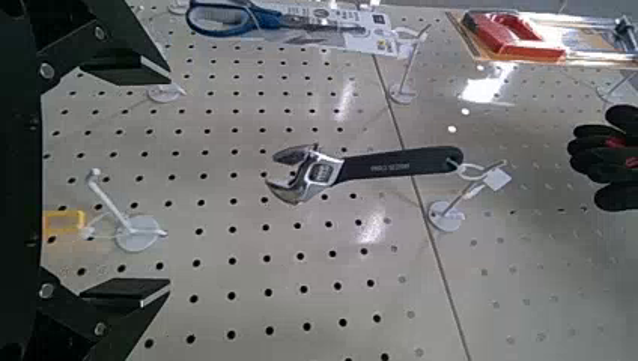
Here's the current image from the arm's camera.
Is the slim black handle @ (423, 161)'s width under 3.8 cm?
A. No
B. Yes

B.

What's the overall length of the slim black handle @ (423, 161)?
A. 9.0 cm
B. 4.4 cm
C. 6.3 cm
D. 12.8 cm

A.

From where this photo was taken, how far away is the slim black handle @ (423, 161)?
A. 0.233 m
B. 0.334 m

A.

